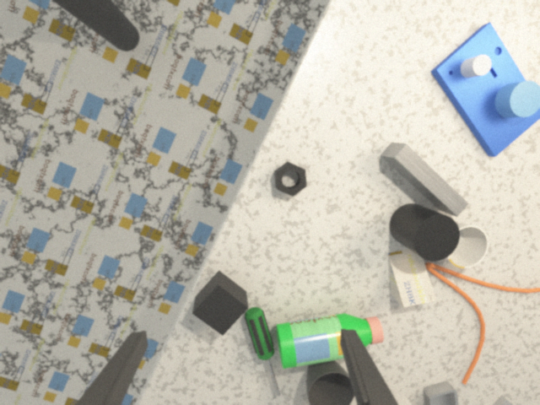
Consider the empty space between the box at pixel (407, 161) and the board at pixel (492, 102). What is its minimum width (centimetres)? 6.5
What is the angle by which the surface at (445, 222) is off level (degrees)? 0
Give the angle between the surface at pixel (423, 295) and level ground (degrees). 31
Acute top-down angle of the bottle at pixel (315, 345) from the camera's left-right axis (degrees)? 6
